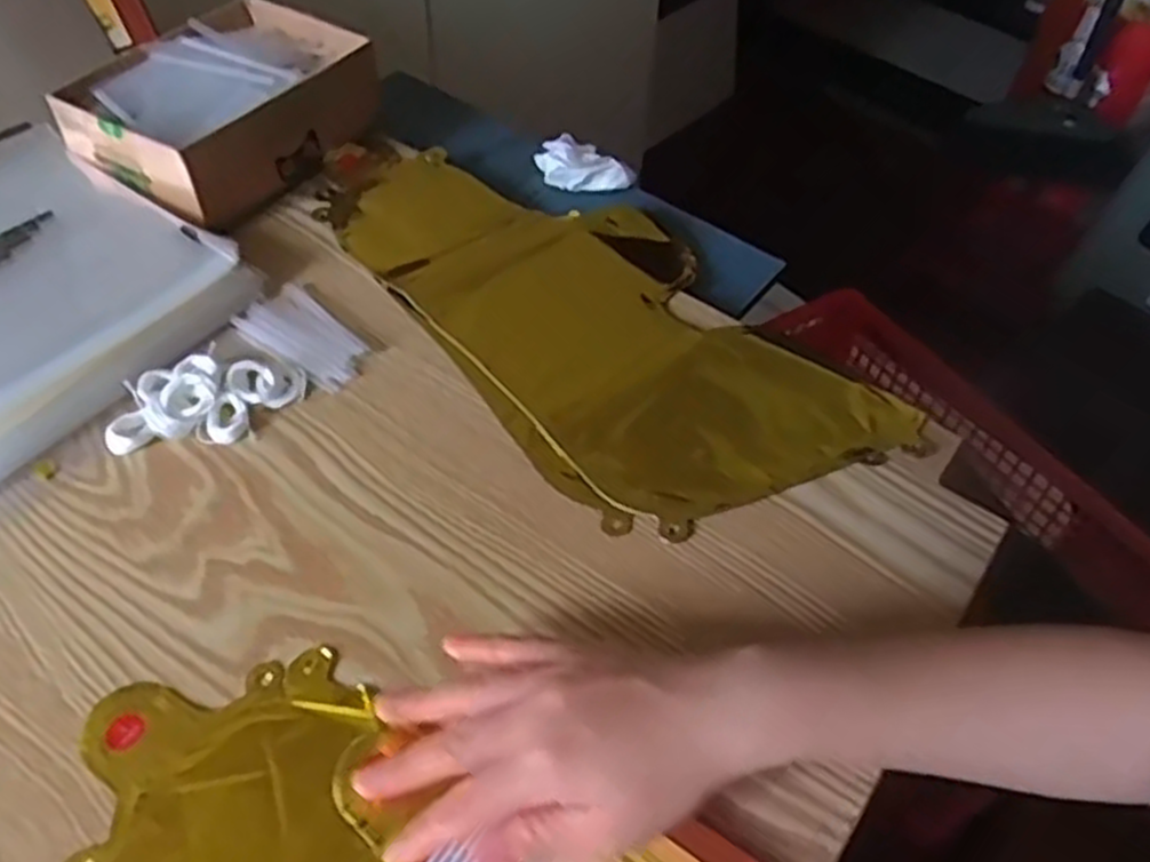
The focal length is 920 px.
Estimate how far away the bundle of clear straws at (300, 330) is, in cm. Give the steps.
Edges: (261, 301), (349, 381)
True size ≈ 7.2 cm
Size in pixels = sqrt((349 - 261)^2 + (381 - 301)^2) = 119 px
Depth = focal length * true size / size in pixels = 920 * 7.2 / 119 = 55.7 cm
